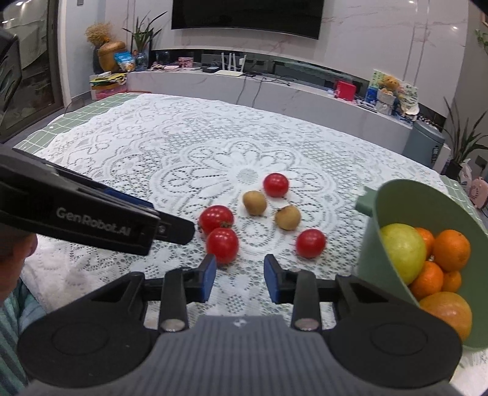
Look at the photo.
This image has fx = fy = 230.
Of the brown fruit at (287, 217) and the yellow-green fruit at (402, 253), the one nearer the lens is the yellow-green fruit.
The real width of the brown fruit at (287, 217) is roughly 2.7 cm.
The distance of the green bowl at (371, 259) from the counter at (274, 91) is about 153.3 cm.
